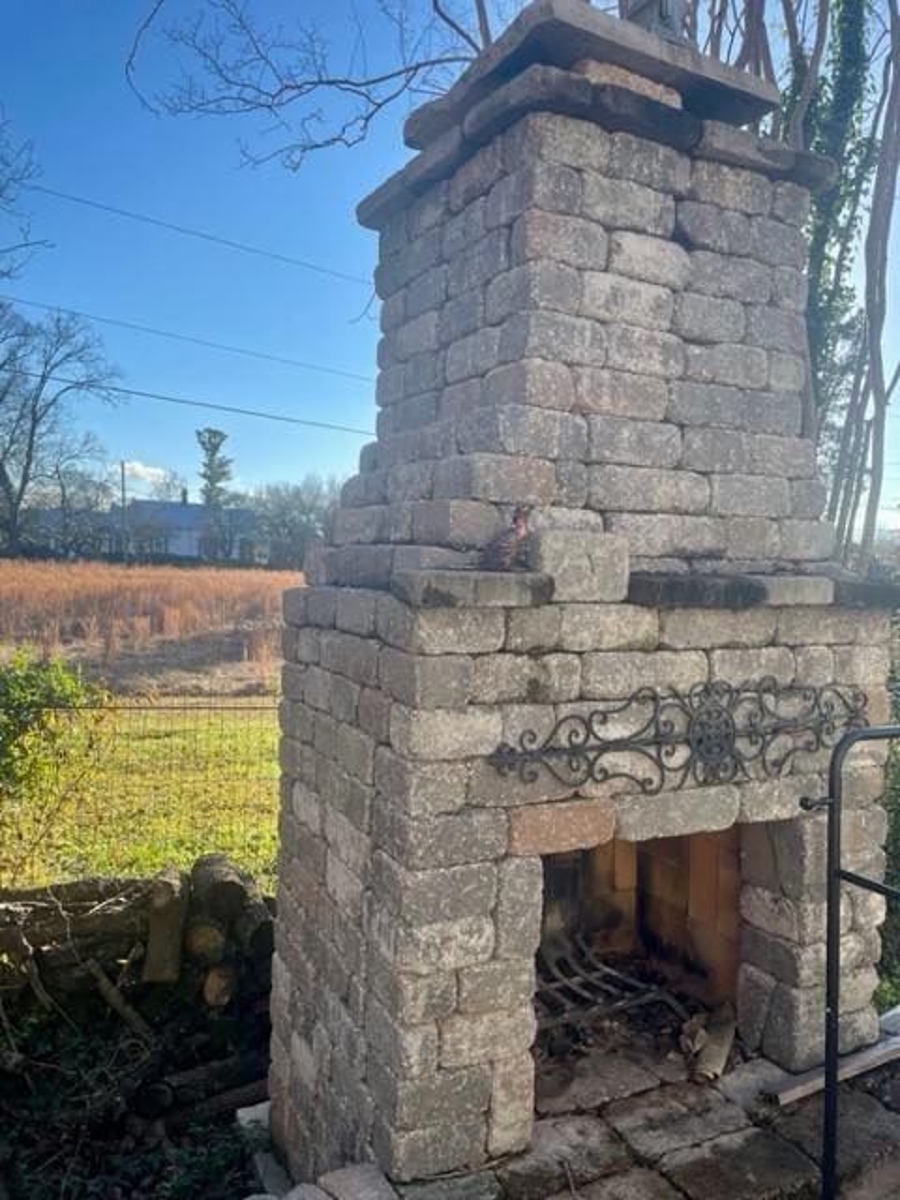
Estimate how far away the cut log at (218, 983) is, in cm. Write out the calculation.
Endpoints: (219, 964), (219, 1008)
True size ≈ 30.5 cm
Size in the image = 1008 - 964 = 44 px
Focal length ≈ 800 px
Depth = focal length * true size / size in the image = 800 * 30.5 / 44 = 554.5 cm
